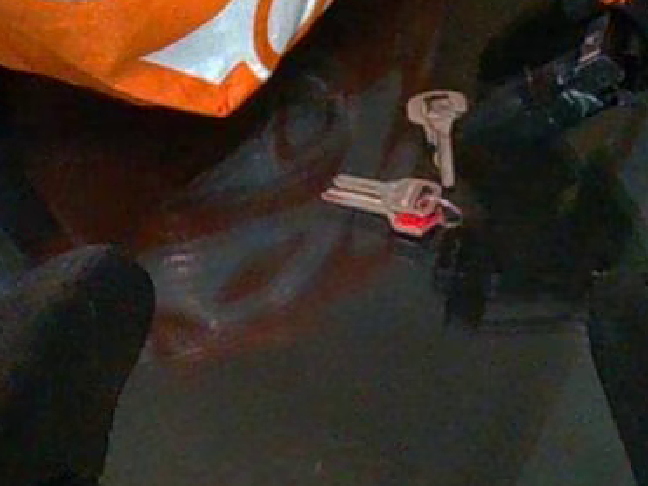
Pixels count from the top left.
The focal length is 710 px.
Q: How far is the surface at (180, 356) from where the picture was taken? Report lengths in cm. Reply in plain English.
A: From the lens, the surface at (180, 356) is about 27.6 cm away.
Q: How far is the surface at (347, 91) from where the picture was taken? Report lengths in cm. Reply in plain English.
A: From the lens, the surface at (347, 91) is about 33.9 cm away.
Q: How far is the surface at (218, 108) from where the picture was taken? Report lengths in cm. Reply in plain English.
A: From the lens, the surface at (218, 108) is about 32.0 cm away.
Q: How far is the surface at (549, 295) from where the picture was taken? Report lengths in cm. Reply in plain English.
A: From the lens, the surface at (549, 295) is about 27.4 cm away.
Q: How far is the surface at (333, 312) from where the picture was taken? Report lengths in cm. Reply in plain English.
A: From the lens, the surface at (333, 312) is about 27.9 cm away.
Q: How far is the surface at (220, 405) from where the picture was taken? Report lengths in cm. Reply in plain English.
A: From the lens, the surface at (220, 405) is about 26.4 cm away.
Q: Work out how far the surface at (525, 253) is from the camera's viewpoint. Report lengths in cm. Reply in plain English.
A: The surface at (525, 253) sits 28.5 cm from the camera.
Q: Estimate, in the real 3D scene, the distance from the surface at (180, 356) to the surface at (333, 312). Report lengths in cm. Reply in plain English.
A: Measured point to point, the surface at (180, 356) and the surface at (333, 312) are 6.2 cm apart.
